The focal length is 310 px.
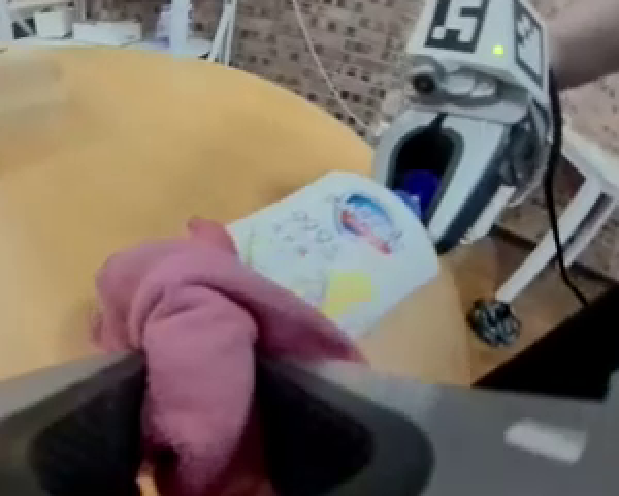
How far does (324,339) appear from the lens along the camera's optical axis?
0.11 metres

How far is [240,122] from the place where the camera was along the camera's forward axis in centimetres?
36.9

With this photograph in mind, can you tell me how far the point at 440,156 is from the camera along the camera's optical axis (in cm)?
25.8

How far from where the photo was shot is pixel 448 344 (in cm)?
23.1

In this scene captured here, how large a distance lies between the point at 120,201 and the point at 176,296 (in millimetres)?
168

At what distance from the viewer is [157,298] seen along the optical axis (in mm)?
92

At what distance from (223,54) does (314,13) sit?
0.47 meters

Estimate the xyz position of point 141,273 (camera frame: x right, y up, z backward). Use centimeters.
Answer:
(-5.7, -1.1, -9.7)

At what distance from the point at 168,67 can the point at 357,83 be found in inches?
45.69

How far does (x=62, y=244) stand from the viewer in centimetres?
16.6

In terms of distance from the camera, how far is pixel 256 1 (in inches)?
45.95

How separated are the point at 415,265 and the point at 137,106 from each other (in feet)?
1.20

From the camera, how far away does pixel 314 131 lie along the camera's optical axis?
411 mm

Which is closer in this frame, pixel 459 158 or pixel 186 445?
pixel 186 445

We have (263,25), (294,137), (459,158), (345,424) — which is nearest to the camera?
(345,424)

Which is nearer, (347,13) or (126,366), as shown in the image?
(126,366)

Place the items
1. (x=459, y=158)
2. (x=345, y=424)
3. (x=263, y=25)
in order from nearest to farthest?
(x=345, y=424) < (x=459, y=158) < (x=263, y=25)

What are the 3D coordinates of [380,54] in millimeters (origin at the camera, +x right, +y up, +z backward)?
(379, 852, -1329)

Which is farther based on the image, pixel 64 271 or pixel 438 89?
pixel 438 89

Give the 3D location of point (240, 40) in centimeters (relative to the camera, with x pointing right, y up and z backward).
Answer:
(-26.9, 100.0, -128.8)

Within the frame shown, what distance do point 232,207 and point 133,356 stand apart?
185mm

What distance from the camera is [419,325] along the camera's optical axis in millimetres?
234

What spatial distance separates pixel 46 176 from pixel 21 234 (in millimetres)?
74
